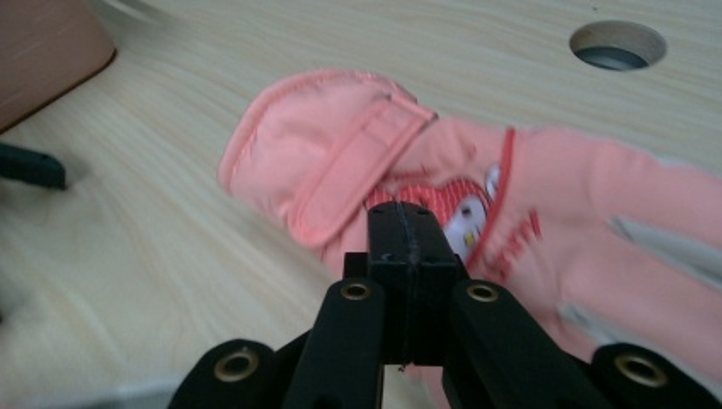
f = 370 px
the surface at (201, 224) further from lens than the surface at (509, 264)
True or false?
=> true
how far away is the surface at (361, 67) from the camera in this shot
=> 23.9 cm
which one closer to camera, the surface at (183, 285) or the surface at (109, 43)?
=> the surface at (183, 285)
